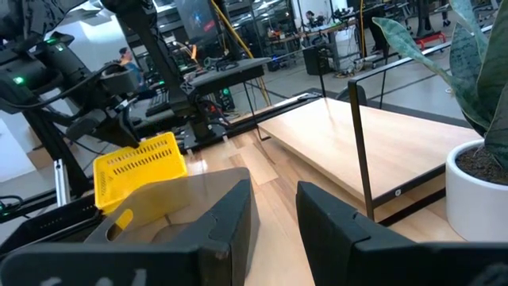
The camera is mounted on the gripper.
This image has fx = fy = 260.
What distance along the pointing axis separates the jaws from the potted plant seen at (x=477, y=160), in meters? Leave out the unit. 0.122
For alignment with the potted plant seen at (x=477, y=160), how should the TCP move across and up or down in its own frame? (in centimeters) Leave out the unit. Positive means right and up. (19.9, -4.1)
